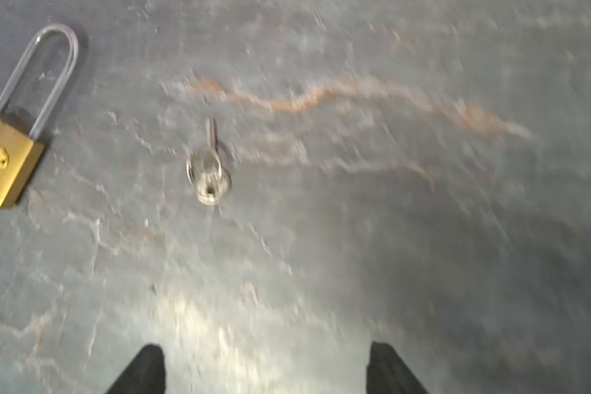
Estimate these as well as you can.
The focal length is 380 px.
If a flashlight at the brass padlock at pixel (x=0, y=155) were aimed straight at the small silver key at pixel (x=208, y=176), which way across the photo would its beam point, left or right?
right

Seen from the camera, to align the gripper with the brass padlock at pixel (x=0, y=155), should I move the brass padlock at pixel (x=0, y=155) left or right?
right

